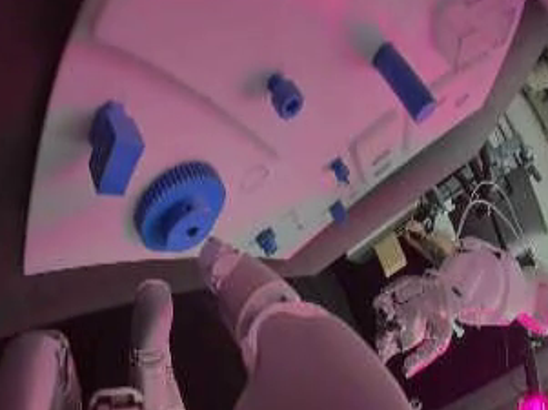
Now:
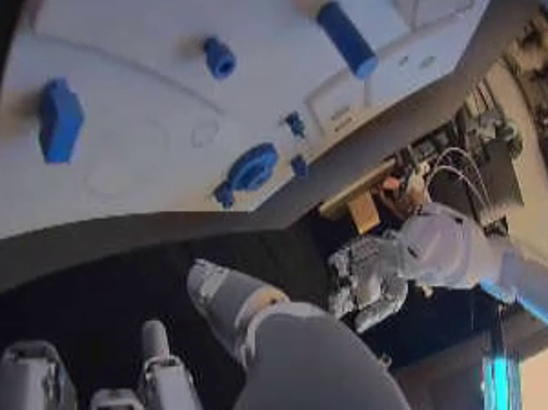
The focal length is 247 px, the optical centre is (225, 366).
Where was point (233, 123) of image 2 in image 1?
[284, 167]
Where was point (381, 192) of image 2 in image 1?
[407, 234]
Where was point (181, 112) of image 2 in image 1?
[235, 152]
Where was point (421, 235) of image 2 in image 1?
[464, 273]
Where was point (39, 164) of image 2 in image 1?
[87, 195]
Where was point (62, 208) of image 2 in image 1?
[106, 246]
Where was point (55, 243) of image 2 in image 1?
[95, 282]
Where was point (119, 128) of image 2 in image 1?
[172, 165]
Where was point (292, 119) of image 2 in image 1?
[337, 164]
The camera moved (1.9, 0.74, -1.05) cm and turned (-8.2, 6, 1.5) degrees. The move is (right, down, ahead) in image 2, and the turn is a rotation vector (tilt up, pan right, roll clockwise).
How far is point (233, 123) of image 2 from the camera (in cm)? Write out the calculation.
Same point in image 1: (284, 167)
Lens distortion: too large to triangulate
Depth: about 16.1 cm
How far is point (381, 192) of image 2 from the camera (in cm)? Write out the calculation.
Same point in image 1: (407, 234)
Lens distortion: too large to triangulate
Depth: about 151.6 cm
